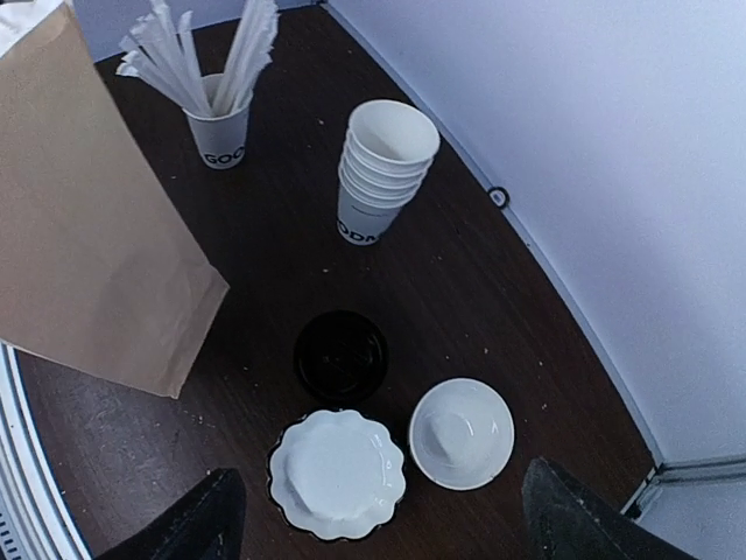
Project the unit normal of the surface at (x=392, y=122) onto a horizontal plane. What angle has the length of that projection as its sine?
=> 51°
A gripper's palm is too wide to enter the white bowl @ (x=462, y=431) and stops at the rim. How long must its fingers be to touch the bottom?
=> 4.9 cm
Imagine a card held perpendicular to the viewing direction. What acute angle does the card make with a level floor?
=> 27°
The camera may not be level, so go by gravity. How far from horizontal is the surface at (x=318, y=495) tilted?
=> 1°
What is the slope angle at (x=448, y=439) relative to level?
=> 17°
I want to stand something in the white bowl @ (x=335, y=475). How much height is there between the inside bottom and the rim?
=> 3.1 cm
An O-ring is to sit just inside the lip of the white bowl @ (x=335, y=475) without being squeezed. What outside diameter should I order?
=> 12.5 cm
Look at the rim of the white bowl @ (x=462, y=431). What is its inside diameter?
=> 10.5 cm
